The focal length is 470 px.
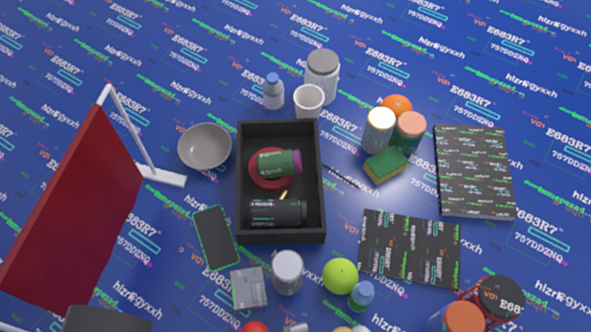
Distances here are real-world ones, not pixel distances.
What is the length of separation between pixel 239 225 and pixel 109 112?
53.0cm

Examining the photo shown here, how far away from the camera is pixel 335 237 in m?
1.104

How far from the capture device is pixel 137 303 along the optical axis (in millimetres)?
1021

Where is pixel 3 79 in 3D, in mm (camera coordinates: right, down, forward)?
(-848, -253, 1315)

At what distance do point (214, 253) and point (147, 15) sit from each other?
2.676ft

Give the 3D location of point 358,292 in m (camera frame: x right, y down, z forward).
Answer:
(0.122, 0.247, 0.934)

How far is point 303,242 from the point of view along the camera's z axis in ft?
3.555

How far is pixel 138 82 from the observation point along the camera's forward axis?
1.314 meters

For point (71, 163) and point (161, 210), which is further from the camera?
point (161, 210)

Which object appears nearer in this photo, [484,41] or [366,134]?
[366,134]

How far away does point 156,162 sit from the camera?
1.190 metres

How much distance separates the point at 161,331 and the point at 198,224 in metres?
0.250

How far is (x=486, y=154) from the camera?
118.6 centimetres

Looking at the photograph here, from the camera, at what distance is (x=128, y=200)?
3.315 feet

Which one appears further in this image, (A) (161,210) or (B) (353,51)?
(B) (353,51)

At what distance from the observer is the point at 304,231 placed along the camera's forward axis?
3.381 feet

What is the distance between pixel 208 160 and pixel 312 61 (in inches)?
14.18
